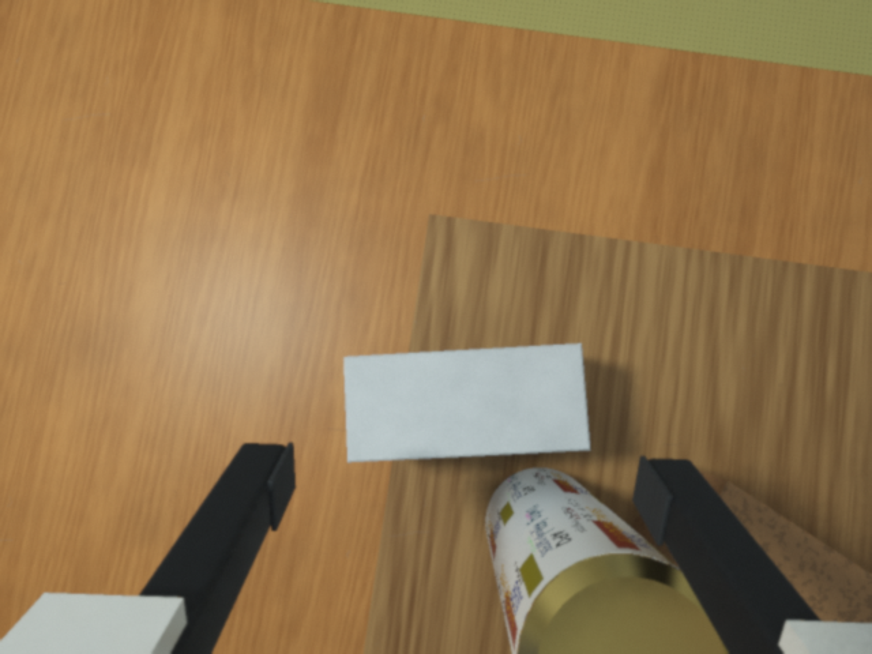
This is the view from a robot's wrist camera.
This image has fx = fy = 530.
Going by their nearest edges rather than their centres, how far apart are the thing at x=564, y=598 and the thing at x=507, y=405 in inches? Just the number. 0.6
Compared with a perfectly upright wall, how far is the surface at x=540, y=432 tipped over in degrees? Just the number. 90
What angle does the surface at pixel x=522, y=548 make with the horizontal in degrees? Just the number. 90
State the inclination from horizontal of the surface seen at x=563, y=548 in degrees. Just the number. 90
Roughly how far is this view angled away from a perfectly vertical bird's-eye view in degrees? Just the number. 6
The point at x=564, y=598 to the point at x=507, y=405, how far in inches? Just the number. 3.3
